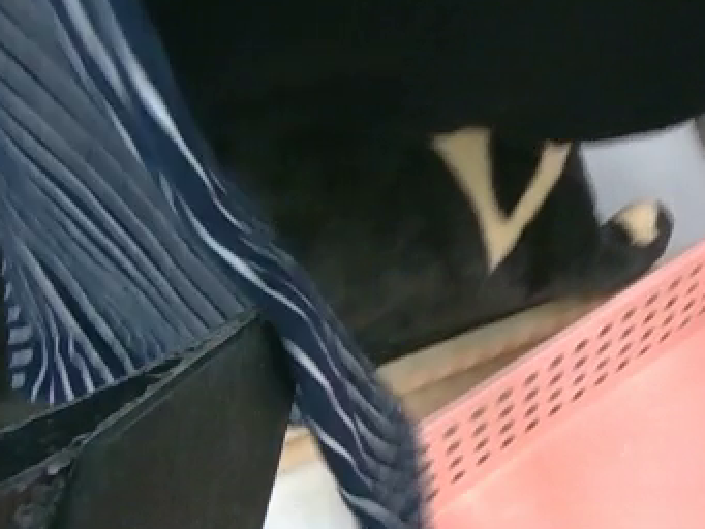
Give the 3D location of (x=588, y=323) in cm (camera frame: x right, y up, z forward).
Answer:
(11.0, -2.8, 40.7)

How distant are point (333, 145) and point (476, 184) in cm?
6.2

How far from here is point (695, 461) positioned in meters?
0.443

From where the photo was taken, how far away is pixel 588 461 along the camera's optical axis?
45.3 centimetres

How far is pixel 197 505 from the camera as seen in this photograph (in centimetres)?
11.7

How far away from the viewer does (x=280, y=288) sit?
15.4 centimetres

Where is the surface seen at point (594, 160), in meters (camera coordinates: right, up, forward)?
(0.159, 0.068, 0.570)

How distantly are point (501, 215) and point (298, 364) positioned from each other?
0.813 feet

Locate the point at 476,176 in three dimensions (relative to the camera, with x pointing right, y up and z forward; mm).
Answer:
(54, 38, 382)

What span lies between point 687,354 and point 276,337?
1.273 ft

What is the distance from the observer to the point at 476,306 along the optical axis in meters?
0.421

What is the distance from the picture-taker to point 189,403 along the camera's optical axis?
114 millimetres

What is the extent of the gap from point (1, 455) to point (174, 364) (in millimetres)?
27

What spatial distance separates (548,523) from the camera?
17.30 inches

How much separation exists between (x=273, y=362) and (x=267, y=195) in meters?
0.251

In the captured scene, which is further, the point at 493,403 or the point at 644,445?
the point at 644,445

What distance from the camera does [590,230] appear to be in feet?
1.311

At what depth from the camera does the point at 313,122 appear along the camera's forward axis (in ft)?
1.245

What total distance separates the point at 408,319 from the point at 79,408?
0.328 meters
